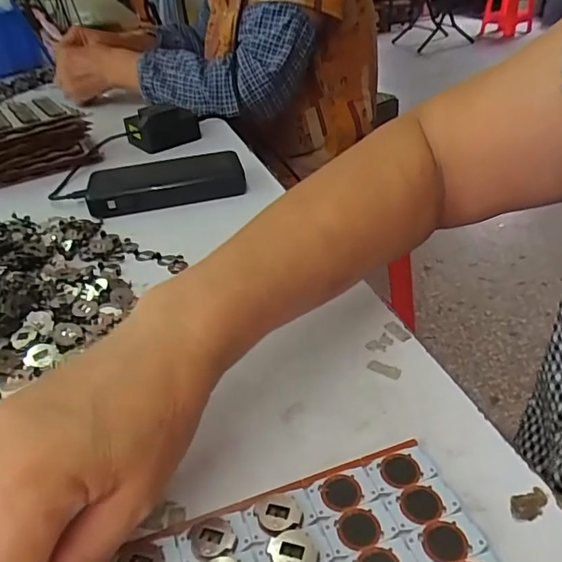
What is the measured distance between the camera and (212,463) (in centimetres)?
25.4

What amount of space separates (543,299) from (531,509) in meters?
1.445

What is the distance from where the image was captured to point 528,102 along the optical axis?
0.258 metres

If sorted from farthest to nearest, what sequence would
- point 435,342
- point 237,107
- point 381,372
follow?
point 435,342, point 237,107, point 381,372

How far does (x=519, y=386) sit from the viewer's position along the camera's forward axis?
1.253 metres

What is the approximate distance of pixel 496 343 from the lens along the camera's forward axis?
1.395 meters

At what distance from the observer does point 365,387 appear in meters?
0.286

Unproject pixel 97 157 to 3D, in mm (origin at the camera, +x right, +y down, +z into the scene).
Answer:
(-220, -149, 603)

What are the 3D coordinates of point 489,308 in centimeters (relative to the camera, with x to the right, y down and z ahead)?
(62.3, 8.2, 150.3)

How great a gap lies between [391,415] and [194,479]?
4.21 inches

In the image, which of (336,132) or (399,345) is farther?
(336,132)

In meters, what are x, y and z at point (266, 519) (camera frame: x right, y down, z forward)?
(-0.006, 0.104, 0.219)

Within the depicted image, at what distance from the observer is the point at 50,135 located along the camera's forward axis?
565 mm

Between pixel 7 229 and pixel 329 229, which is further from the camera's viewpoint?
pixel 7 229

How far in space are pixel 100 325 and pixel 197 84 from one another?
1.567 feet

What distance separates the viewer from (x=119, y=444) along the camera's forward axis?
0.185m

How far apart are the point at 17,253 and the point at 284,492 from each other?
289 millimetres

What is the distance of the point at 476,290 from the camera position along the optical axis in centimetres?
153.9

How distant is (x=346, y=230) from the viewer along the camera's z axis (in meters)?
0.266

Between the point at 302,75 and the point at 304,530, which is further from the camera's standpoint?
the point at 302,75

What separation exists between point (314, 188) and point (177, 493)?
17.2 cm

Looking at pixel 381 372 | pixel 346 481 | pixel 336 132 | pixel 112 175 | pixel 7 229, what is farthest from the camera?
pixel 336 132

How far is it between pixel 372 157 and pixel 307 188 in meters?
0.045
